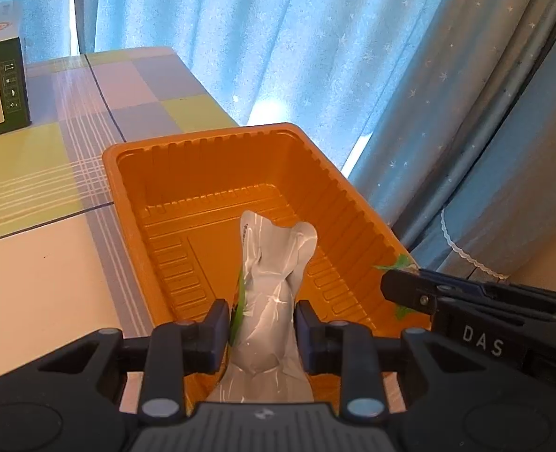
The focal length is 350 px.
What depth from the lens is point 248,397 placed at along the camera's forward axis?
12.3 centimetres

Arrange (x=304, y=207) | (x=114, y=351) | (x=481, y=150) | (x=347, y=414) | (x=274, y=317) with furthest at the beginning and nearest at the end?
(x=481, y=150), (x=304, y=207), (x=274, y=317), (x=114, y=351), (x=347, y=414)

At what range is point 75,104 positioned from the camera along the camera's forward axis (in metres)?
0.414

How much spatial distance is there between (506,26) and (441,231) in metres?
0.717

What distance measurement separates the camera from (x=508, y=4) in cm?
67.1

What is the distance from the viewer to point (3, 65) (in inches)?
11.22

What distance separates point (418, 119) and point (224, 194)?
35.32 inches

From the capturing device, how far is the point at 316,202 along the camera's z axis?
361mm

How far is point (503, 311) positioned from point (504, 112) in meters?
1.062

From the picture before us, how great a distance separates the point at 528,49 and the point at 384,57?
49.9 cm

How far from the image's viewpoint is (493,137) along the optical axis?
96.2cm

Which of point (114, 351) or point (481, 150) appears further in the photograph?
point (481, 150)

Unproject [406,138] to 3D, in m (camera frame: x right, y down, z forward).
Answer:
(0.431, -0.292, 1.098)

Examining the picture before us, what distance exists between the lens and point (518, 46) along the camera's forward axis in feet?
2.472

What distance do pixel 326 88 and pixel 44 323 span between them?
2.630 ft

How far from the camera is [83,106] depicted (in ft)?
1.366

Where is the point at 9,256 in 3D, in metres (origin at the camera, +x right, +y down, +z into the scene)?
(-0.245, 0.028, 0.252)

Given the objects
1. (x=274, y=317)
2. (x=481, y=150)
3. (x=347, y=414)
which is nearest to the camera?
(x=347, y=414)

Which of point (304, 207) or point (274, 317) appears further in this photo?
point (304, 207)

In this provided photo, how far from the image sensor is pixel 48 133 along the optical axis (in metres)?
0.363

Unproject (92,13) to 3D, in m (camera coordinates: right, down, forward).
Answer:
(-0.349, -0.405, 0.507)

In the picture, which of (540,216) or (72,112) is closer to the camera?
(72,112)

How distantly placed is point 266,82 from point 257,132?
515mm
